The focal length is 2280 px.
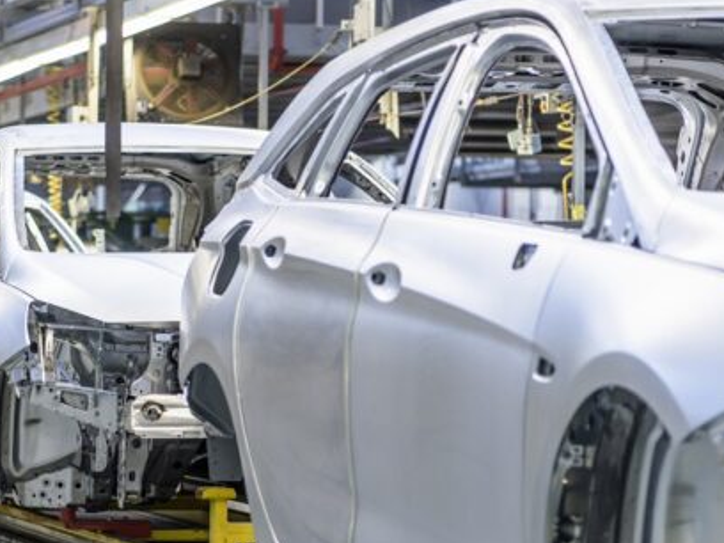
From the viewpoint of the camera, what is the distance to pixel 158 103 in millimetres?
15491

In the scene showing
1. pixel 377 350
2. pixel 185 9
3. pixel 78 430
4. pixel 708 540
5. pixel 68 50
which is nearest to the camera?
pixel 708 540

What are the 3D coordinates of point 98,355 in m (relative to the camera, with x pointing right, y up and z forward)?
(-0.90, -0.29, 7.81)

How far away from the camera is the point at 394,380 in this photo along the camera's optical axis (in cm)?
483

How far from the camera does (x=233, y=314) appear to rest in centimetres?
569

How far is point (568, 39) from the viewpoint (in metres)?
4.89

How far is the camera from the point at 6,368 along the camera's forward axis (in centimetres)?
788

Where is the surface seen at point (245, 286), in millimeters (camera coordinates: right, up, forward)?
(-287, -37, 5654)

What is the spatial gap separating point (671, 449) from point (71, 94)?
15053mm

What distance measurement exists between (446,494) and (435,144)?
0.87m

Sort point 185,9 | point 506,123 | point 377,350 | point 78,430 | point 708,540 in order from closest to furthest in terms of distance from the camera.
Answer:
point 708,540 < point 377,350 < point 78,430 < point 185,9 < point 506,123

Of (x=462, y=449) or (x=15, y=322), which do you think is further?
(x=15, y=322)

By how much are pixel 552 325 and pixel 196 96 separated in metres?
11.5

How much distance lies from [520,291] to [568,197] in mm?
4068

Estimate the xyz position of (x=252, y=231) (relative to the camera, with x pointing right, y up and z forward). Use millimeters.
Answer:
(-273, 100, 5731)

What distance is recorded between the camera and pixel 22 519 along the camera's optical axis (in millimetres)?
9044

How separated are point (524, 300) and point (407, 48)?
1.33 meters

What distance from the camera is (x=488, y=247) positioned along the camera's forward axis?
15.3ft

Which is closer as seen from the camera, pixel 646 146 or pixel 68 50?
pixel 646 146

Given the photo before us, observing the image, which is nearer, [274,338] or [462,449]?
[462,449]

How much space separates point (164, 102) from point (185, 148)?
272 inches

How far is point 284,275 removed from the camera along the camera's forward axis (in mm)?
5444

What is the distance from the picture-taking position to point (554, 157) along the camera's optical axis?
61.0ft
